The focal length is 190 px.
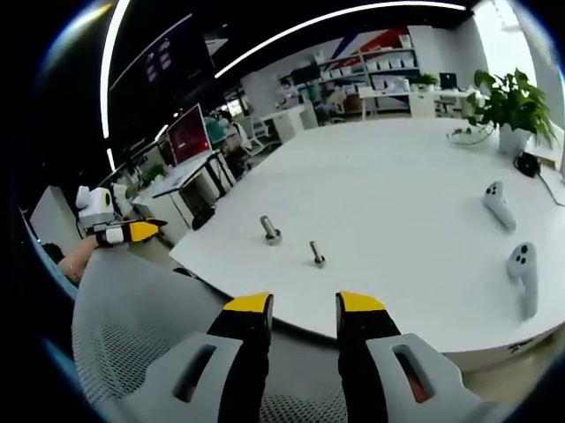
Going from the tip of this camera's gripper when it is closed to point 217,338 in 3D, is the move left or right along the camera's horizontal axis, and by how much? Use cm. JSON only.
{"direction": "left", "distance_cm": 4.4}

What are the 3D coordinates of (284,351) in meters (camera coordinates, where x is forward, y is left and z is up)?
(0.221, 0.017, -0.208)

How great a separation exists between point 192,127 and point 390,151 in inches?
33.90

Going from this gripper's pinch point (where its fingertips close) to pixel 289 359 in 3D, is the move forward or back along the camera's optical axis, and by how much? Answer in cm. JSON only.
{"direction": "forward", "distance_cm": 7.9}

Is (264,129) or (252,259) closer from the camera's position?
(252,259)

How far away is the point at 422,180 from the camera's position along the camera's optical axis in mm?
413

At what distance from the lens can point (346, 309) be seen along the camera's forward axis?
0.087m

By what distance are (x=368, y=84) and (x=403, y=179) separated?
4.986 meters

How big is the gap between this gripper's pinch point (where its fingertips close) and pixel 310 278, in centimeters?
19.8

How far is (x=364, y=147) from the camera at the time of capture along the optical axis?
69.7cm

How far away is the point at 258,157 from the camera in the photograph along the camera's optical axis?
353.3 cm

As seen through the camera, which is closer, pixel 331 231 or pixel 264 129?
pixel 331 231

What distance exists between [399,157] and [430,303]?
1.638 feet

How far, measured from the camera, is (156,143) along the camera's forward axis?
4.018 m

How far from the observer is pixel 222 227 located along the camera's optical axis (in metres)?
0.563

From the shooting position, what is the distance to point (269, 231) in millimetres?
406

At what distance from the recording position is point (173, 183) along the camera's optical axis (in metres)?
0.675

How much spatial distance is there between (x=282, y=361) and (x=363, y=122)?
123.5 centimetres

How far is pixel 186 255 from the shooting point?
1.683 ft

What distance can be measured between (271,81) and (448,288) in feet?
20.770

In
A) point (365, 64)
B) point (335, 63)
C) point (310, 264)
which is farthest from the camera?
point (335, 63)

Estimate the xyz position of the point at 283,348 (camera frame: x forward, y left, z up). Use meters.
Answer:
(0.225, 0.019, -0.206)

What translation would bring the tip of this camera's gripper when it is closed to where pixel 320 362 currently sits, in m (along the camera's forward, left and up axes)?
(0.065, -0.021, -0.151)

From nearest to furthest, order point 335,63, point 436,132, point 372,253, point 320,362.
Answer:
1. point 320,362
2. point 372,253
3. point 436,132
4. point 335,63

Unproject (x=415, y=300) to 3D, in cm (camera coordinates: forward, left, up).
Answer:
(21.0, -17.3, -13.0)

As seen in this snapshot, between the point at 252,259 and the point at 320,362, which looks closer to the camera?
the point at 320,362

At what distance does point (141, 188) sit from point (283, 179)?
4328mm
